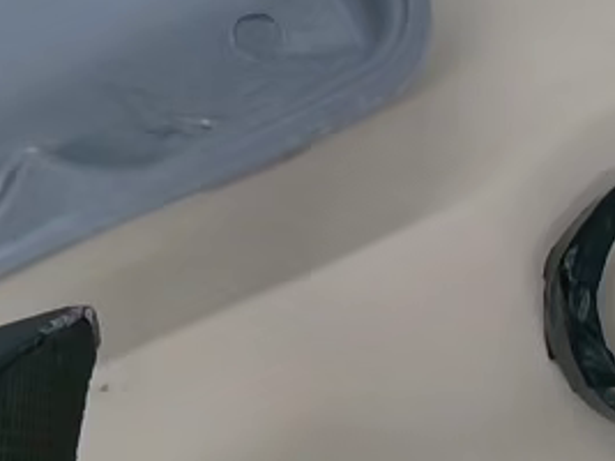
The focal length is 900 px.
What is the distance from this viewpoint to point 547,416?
0.151 meters

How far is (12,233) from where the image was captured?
0.130m

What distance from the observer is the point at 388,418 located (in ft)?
0.485

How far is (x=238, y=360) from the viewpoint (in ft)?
0.485

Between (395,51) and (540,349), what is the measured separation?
2.20 inches

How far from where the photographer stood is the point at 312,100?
13.1 cm

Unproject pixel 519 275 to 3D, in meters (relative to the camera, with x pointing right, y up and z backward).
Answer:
(0.036, -0.008, -0.152)

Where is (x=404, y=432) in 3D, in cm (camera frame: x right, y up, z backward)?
(1.6, -3.3, -14.8)

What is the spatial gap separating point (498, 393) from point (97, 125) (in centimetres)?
7.9

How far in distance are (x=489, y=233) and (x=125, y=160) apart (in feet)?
0.201

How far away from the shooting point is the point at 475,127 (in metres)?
0.154

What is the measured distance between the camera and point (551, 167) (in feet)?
0.505

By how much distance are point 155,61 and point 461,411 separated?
7.7 centimetres

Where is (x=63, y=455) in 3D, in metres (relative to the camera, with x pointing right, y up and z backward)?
(-0.025, -0.023, -0.091)

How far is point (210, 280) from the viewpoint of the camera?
15.0 centimetres

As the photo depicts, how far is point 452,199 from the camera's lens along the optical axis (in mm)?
153
